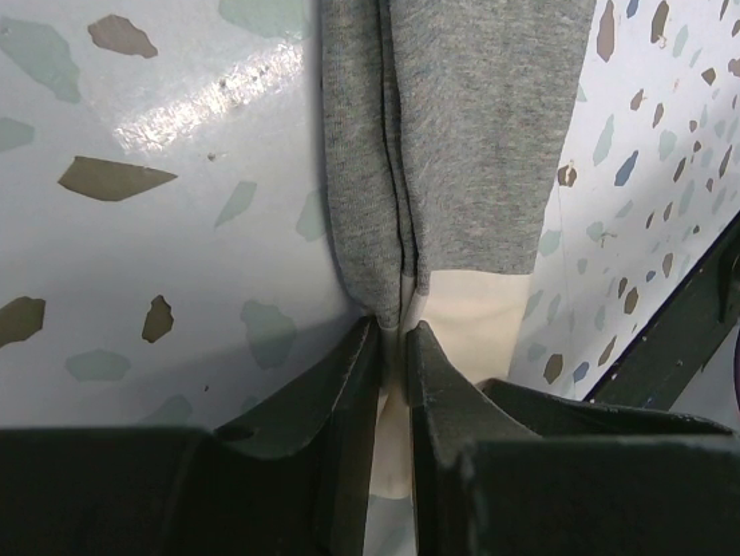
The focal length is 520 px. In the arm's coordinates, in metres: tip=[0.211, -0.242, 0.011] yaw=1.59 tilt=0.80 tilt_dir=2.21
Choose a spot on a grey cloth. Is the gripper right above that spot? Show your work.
Grey cloth: at (482, 23)
Going straight down, the gripper lands at: (392, 327)
Offset right in the image ~ 0.026 m
Offset up in the image ~ 0.080 m
Image right, in the arm's axes = (cos(yaw), sin(yaw)) = (cos(1.59), sin(1.59)) = (-0.019, 1.000)
Image up, in the arm's axes = (-sin(yaw), cos(yaw)) = (-1.000, -0.019)
Move = offset right * image right + offset up * image up = 0.026 * (-0.019, 1.000) + 0.080 * (-1.000, -0.019) = (-0.080, 0.024) m
Target = tip + move = (0.211, -0.242) + (-0.080, 0.024) = (0.131, -0.218) m
Length of the move = sqrt((-0.080)**2 + 0.024**2) = 0.084 m
Lined up (within 0.02 m)? 0.084 >= 0.02, so no
